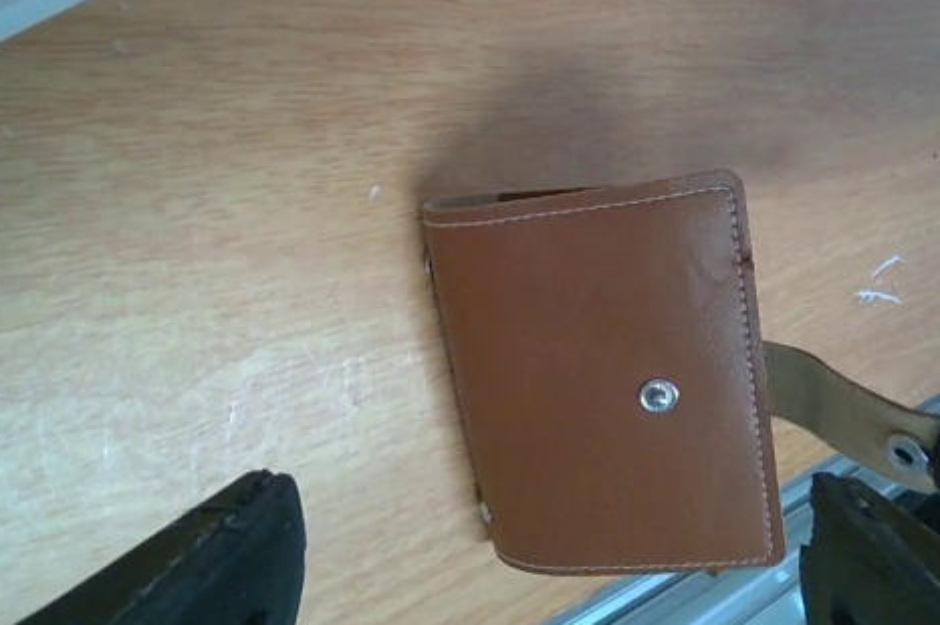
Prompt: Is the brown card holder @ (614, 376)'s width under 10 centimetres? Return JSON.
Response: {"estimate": true}

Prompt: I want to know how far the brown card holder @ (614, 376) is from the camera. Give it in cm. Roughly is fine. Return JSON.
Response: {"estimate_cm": 19}

